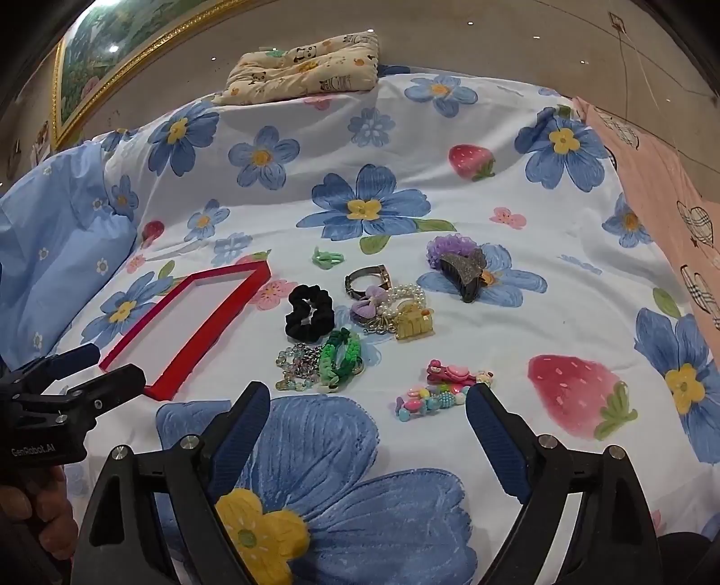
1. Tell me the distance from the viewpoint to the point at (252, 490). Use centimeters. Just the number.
15.7
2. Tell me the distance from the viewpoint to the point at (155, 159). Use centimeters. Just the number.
55.2
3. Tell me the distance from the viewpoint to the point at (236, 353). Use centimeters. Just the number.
30.4
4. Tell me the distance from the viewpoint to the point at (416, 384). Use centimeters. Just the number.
23.8
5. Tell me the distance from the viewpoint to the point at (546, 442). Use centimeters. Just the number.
6.6
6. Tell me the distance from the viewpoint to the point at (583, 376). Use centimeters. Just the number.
19.6
